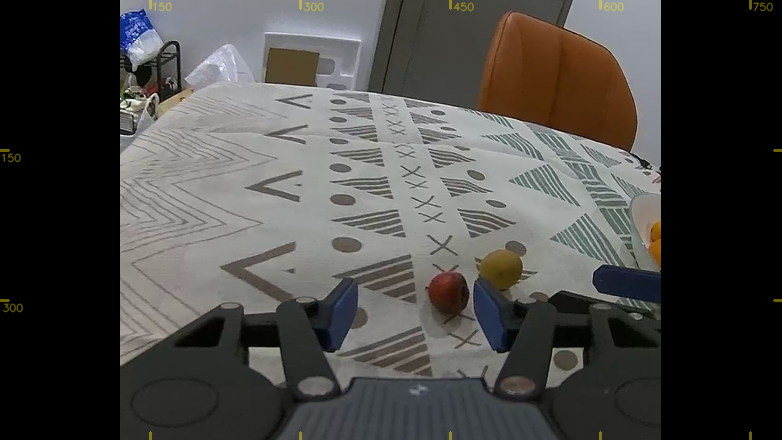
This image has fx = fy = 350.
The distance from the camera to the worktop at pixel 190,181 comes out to 23.7 centimeters.
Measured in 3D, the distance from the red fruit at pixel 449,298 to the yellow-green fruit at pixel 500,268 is 4.3 centimeters.
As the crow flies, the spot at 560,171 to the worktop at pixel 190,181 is 37.7 centimeters.
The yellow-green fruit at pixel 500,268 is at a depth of 20.5 centimeters.
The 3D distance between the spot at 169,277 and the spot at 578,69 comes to 86.3 centimeters.
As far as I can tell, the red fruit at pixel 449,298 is 18.6 centimeters from the camera.
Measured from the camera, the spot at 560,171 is 36.2 centimeters away.
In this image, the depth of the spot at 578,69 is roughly 67.9 centimeters.
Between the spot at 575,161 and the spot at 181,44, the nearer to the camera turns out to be the spot at 575,161.
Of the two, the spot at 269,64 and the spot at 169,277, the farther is the spot at 269,64.
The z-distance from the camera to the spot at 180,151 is 26.5 centimeters.
